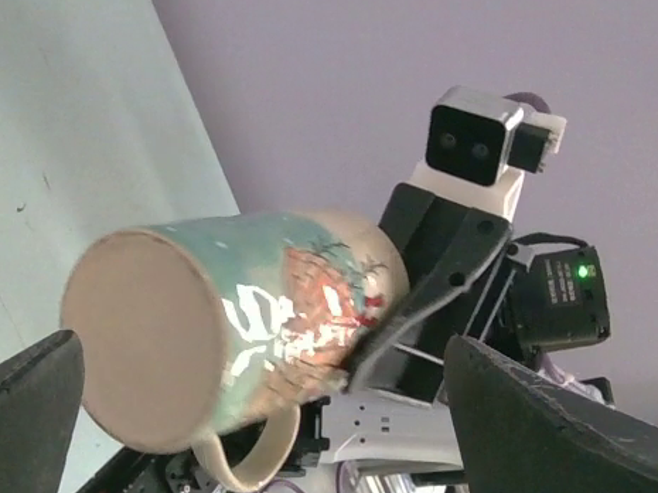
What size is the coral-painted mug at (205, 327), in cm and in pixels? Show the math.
True size ≈ 11.1 cm
Edges: (124, 443), (288, 212)
Size in the image = √((288 − 124)² + (443 − 212)²) = 283 px
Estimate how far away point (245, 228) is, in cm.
22.8
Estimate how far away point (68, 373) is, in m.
0.132
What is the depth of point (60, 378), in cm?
12.6
